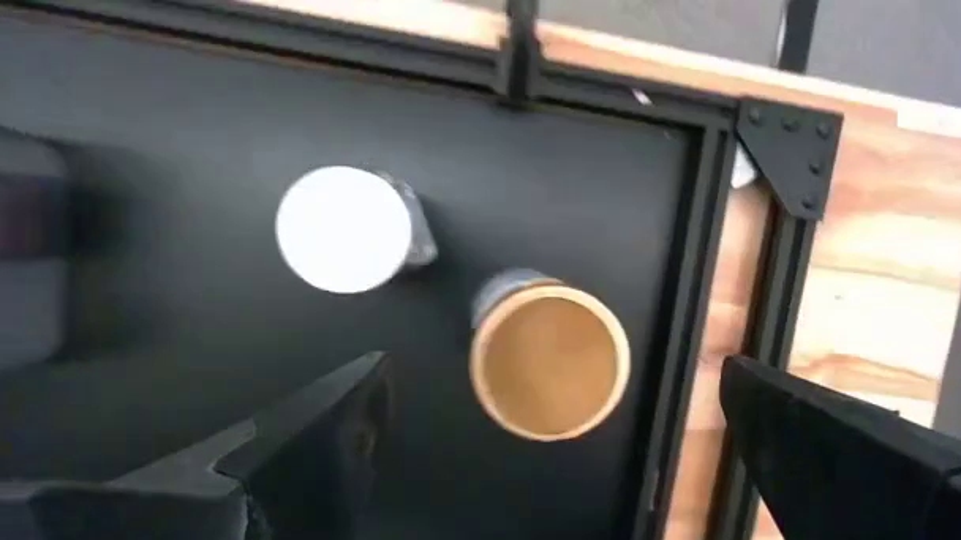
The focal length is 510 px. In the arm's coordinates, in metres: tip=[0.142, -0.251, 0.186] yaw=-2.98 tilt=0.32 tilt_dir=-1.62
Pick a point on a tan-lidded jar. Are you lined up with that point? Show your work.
Tan-lidded jar: at (547, 362)
Where the gripper would land: (523, 330)
Gap right in the picture ≈ 0.009 m
Gap up in the picture ≈ -0.012 m
Picture right, in the arm's axes = (cos(yaw), sin(yaw)) = (cos(-2.98), sin(-2.98)) = (-0.987, -0.161)
Picture up, in the arm's axes = (-sin(yaw), cos(yaw)) = (0.161, -0.987)
Move = gap right * picture right + gap up * picture up = 0.009 * (-0.987, -0.161) + (-0.012) * (0.161, -0.987) = (-0.011, 0.010) m
New position = tip + move = (0.142, -0.251) + (-0.011, 0.010) = (0.131, -0.241) m
Length of the move = sqrt((-0.011)^2 + 0.010^2) = 0.015 m
Lined up (within 0.02 m)? 0.015 < 0.02, so yes
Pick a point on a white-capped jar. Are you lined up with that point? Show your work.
White-capped jar: at (345, 232)
Where the gripper would land: (523, 330)
Gap right in the picture ≈ -0.065 m
Gap up in the picture ≈ 0.036 m
Picture right, in the arm's axes = (cos(yaw), sin(yaw)) = (cos(-2.98), sin(-2.98)) = (-0.987, -0.161)
Picture up, in the arm's axes = (-sin(yaw), cos(yaw)) = (0.161, -0.987)
Move = gap right * picture right + gap up * picture up = -0.065 * (-0.987, -0.161) + 0.036 * (0.161, -0.987) = (0.070, -0.025) m
New position = tip + move = (0.142, -0.251) + (0.070, -0.025) = (0.212, -0.276) m
Length of the move = sqrt(0.070^2 + (-0.025)^2) = 0.074 m
Lined up (within 0.02 m)? 0.074 >= 0.02, so no
